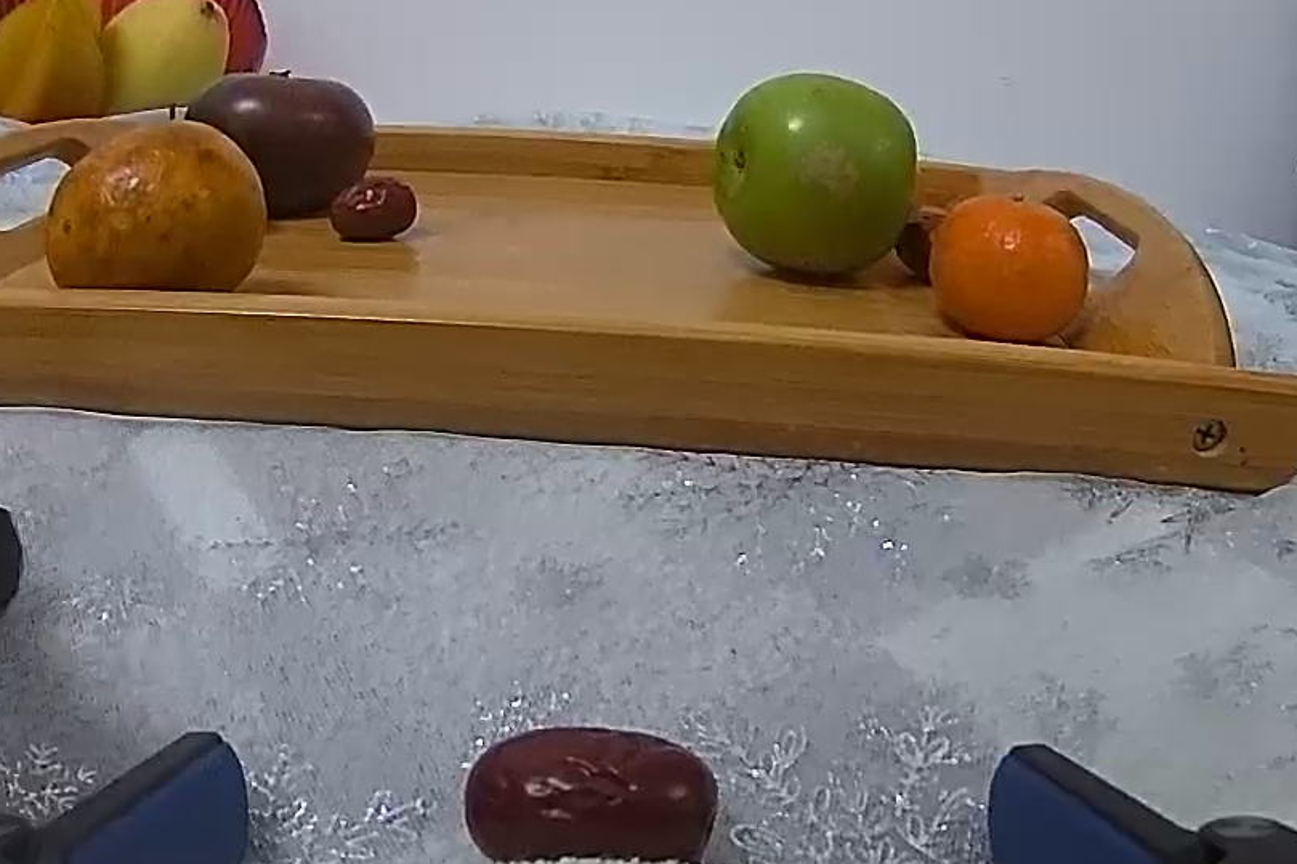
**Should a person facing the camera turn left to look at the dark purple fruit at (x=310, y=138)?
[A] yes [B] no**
B

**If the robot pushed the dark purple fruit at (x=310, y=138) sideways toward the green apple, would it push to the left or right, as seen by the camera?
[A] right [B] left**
A

